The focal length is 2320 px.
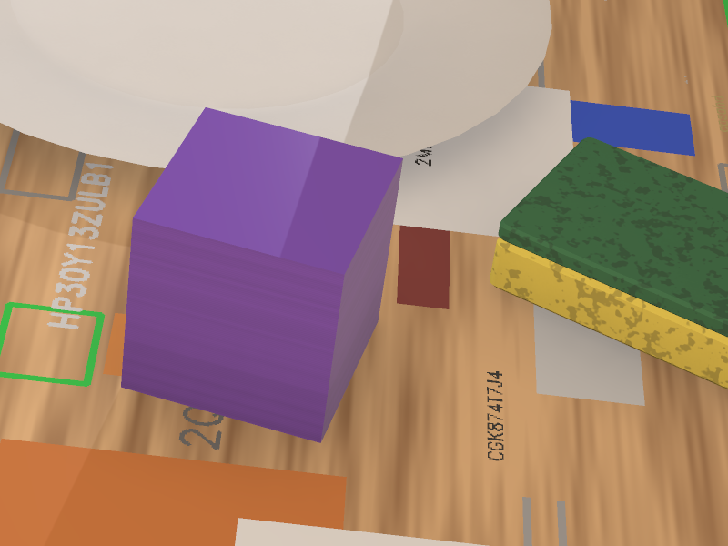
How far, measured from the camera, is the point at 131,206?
2.430 ft

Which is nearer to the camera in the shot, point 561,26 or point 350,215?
point 350,215

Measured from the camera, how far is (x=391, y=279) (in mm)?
726

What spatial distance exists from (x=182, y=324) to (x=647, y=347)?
149 mm

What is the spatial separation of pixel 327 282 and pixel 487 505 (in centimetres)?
7.9

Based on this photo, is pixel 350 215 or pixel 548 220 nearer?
pixel 350 215

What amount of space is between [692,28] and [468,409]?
0.823ft

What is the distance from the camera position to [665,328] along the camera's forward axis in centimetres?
70.0

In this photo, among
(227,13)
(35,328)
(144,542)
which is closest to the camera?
(144,542)

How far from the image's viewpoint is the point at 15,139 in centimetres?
76.3

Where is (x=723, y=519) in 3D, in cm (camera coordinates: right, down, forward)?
(10.2, 6.9, 65.5)

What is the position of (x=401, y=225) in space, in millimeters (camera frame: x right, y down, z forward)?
(12, -15, 750)

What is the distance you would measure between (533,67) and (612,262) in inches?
4.99

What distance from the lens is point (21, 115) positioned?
75.1cm

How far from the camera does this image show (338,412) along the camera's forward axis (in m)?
0.672

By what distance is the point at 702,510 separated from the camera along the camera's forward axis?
2.155 ft

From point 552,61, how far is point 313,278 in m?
0.242

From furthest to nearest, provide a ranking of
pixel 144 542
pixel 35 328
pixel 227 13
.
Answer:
pixel 227 13, pixel 35 328, pixel 144 542

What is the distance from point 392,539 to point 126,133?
0.188 m

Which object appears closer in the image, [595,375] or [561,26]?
[595,375]

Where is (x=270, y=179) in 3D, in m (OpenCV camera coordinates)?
(-0.026, -0.026, 0.656)

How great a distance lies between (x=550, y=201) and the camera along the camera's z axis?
726 millimetres

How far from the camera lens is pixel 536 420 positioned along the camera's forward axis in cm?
68.0
